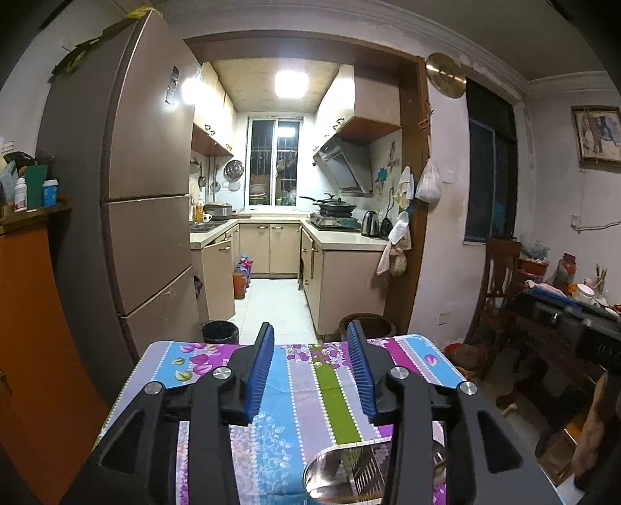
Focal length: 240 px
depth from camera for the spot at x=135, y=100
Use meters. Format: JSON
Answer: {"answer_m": 0.454}
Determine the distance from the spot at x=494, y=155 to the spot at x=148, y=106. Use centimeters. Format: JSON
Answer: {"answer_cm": 221.0}
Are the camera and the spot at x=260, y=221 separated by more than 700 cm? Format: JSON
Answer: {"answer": false}
